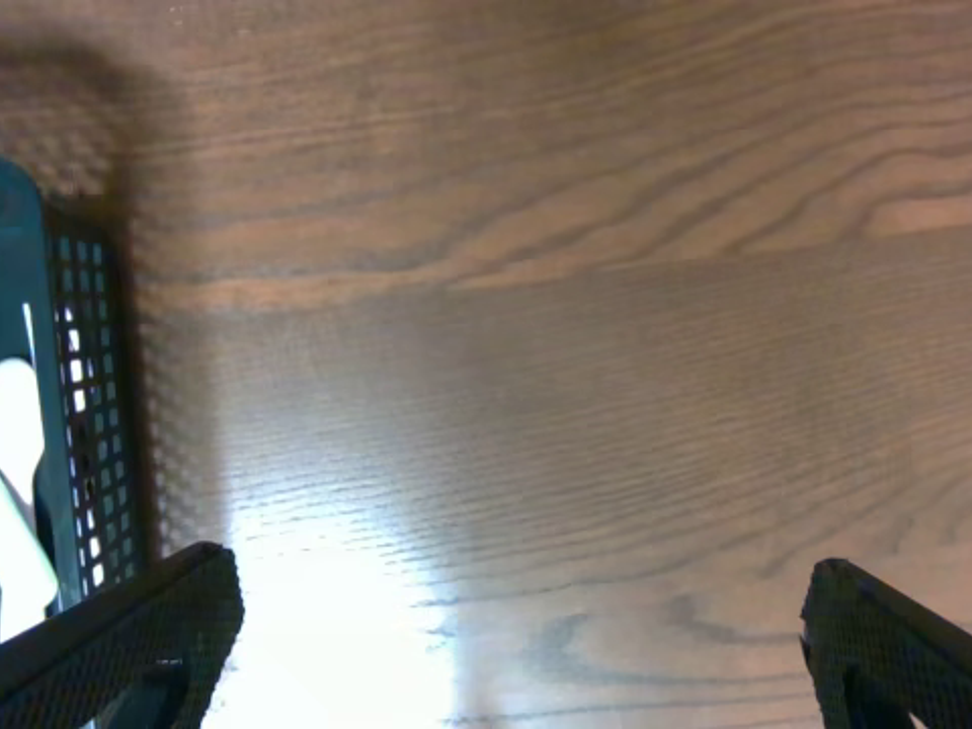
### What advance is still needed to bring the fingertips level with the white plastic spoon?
The white plastic spoon: 19.3 centimetres.

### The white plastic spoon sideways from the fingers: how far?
It's 23.8 centimetres to the left.

